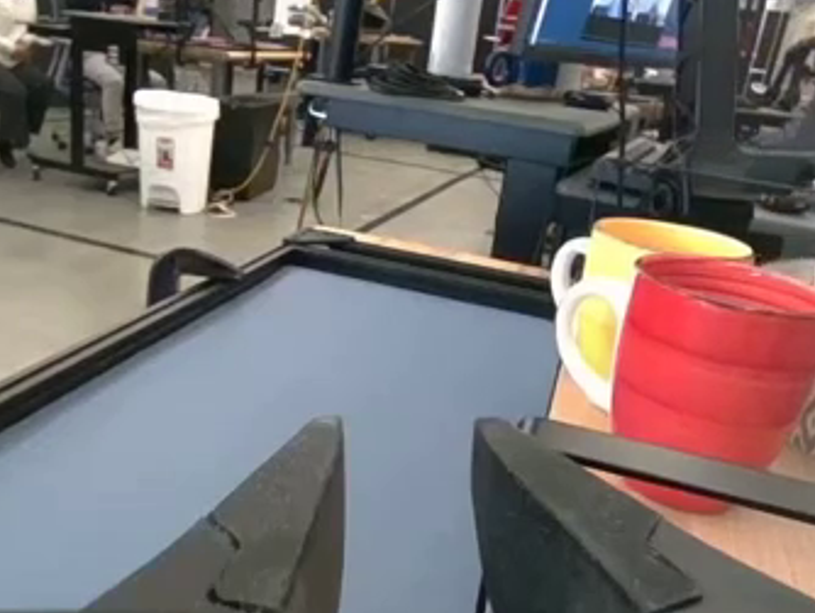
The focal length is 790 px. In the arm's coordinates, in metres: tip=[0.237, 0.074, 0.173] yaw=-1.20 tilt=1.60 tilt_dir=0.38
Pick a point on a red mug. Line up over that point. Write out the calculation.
Red mug: pixel (725, 340)
Going straight down, the gripper lands: below the image
Offset right in the image ≈ 0.164 m
Offset up in the image ≈ 0.225 m
Image right, in the arm's axes = (cos(yaw), sin(yaw)) = (cos(-1.20), sin(-1.20)) = (0.362, -0.932)
Image up, in the arm's axes = (-sin(yaw), cos(yaw)) = (0.932, 0.362)
Move = offset right × image right + offset up × image up = 0.164 × (0.362, -0.932) + 0.225 × (0.932, 0.362) = (0.269, -0.071) m
Goal = tip + move = (0.237, 0.074) + (0.269, -0.071) = (0.506, 0.003) m
Distance to move = √(0.269² + (-0.071)²) = 0.278 m
Already lined up (within 0.02 m)? 0.278 ≥ 0.02, so no
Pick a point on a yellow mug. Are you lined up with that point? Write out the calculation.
Yellow mug: pixel (601, 255)
Going straight down, the gripper lands: below the image
Offset right in the image ≈ 0.142 m
Offset up in the image ≈ 0.338 m
Image right, in the arm's axes = (cos(yaw), sin(yaw)) = (cos(-1.20), sin(-1.20)) = (0.362, -0.932)
Image up, in the arm's axes = (-sin(yaw), cos(yaw)) = (0.932, 0.362)
Move = offset right × image right + offset up × image up = 0.142 × (0.362, -0.932) + 0.338 × (0.932, 0.362) = (0.366, -0.010) m
Goal = tip + move = (0.237, 0.074) + (0.366, -0.010) = (0.603, 0.064) m
Distance to move = √(0.366² + (-0.010)²) = 0.366 m
Lined up (within 0.02 m)? 0.366 ≥ 0.02, so no
